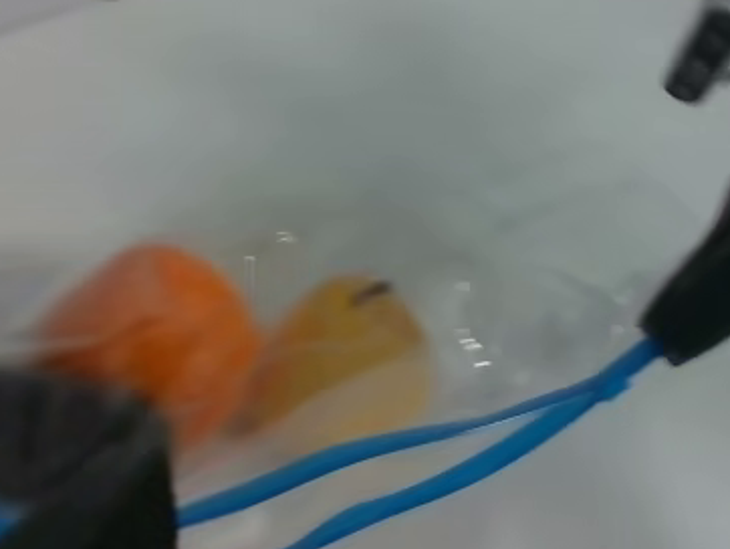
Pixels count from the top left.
[request] Estimate the real-world distance between the surface at column 291, row 164 and the surface at column 119, row 204.
[reply] That's roughly 90mm.
[request] How far does the surface at column 208, row 525 lie from the point of view of this shot?
[reply] Looks like 482mm.
[request] is the surface at column 119, row 204 nearer to camera compared to the surface at column 91, row 386
[reply] no
[request] Which sits in front relative to the camera, the surface at column 291, row 164 or the surface at column 164, row 372?
[reply] The closer one is the surface at column 164, row 372.
[request] Estimate how far from the lens the surface at column 601, row 146 is.
[reply] That's 680mm.
